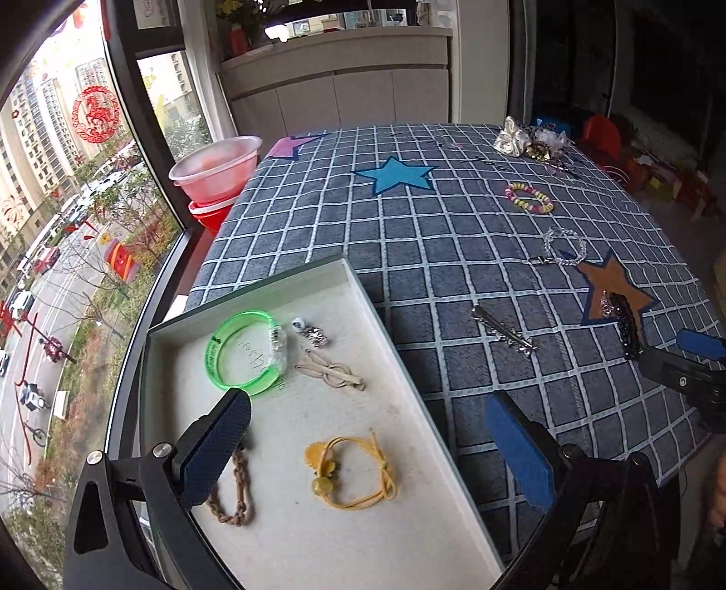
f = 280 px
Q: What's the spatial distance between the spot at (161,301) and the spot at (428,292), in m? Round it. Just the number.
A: 1.00
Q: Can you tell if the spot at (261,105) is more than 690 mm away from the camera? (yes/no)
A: Yes
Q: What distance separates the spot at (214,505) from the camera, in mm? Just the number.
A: 144
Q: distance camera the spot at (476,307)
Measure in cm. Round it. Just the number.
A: 23
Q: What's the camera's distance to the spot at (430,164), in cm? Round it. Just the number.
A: 40
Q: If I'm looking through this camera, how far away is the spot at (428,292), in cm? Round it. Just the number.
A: 25
